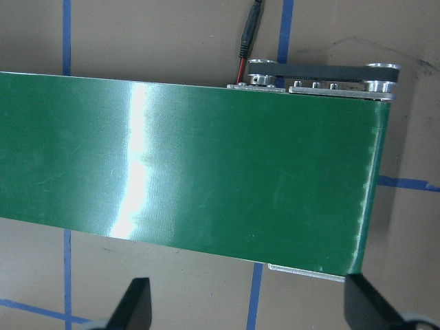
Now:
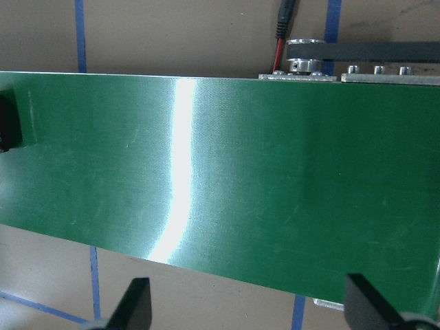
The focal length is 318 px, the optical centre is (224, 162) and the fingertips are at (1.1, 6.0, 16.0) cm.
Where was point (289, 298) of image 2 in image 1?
[248, 276]
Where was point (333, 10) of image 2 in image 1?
[283, 39]
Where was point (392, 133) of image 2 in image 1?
[325, 132]
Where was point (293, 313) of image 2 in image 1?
[251, 290]
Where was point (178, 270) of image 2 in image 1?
[150, 256]
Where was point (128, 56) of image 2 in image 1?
[111, 64]
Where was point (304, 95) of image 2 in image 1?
[261, 101]
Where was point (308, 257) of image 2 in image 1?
[262, 230]
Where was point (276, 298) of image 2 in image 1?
[236, 277]
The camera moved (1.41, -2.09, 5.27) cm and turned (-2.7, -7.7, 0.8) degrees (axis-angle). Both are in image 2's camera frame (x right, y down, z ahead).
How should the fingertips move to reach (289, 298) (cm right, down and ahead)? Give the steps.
Match in image 1: (248, 276)
Lens distortion: small
Without the rotation = (248, 276) rotated by (2.7, 7.7, -0.8) degrees = (292, 261)
Disparity in y = 261 - 298 = -37 px
Pixels from centre = 261 - 162 = 99 px
Depth = (focal length · move down - pixels from centre · move ahead) / disparity = (318 · (-2.09) - 99 · 5.27) / (-37) = (-664.62 - 521.73) / (-37) = -1186.35 / (-37) = 32.1 cm
Right of the camera = (x - centre x) · depth / focal length = (289 - 224) · 32.1 / 318 = 6.6 cm
Down from the camera = (y - centre y) · depth / focal length = (298 - 162) · 32.1 / 318 = 13.7 cm
From the fingertips = (right, down, depth) - fingertips = (6.6, 13.7, 32.1) - (1.1, 6.0, 16.0) = (5.5, 7.7, 16.1) cm
Would the fingertips close on that exact spot? no
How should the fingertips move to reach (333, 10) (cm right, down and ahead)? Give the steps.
Match in image 1: (283, 39)
Lens distortion: small
Without the rotation = (283, 39) rotated by (2.7, 7.7, -0.8) degrees = (328, 16)
Disparity in y = 16 - 10 = 6 px, too small to triangulate
Estimated depth ≈ 24.6 cm
Right of the camera = (x - centre x) · depth / focal length = (333 - 224) · 24.6 / 318 = 8.4 cm
Down from the camera = (y - centre y) · depth / focal length = (10 - 162) · 24.6 / 318 = -11.8 cm
From the fingertips = (right, down, depth) - fingertips = (8.4, -11.8, 24.6) - (1.1, 6.0, 16.0) = (7.3, -17.8, 8.6) cm
Would the fingertips close on that exact spot? no
